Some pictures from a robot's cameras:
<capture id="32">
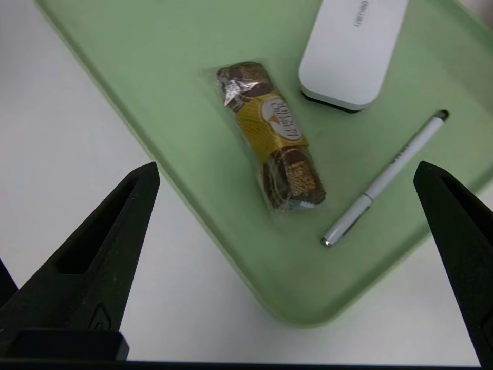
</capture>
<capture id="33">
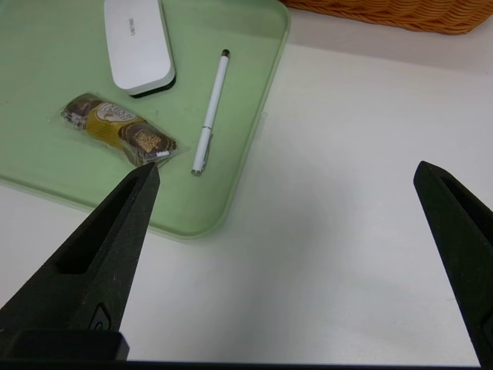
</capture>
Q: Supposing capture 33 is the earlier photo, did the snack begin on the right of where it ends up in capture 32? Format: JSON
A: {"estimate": "no"}
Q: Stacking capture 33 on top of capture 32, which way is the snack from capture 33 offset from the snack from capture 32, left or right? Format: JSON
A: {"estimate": "left"}
